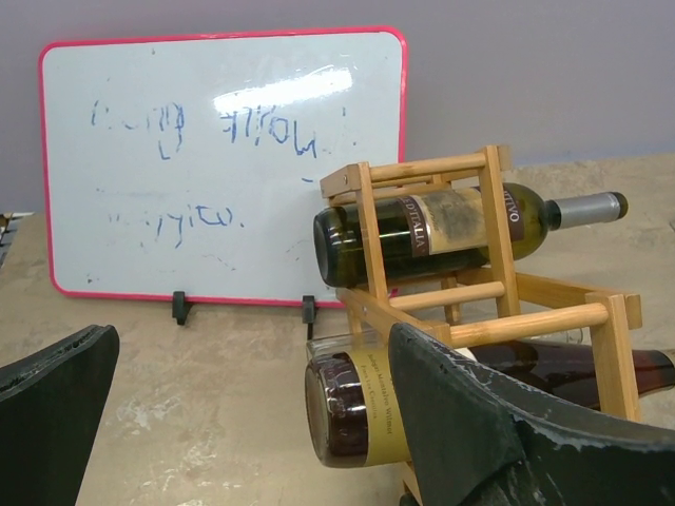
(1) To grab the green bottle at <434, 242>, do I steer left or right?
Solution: Right.
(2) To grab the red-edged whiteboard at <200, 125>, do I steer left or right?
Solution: Left.
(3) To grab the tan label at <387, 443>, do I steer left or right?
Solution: Right.
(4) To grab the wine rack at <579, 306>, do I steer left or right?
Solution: Right.
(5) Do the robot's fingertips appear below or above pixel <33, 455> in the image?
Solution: Above.
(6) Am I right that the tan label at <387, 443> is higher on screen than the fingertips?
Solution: No.
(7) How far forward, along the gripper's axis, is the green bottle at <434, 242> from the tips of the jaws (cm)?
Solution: Around 18.4 cm.
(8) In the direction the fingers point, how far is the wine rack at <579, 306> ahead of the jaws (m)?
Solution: Around 0.071 m.
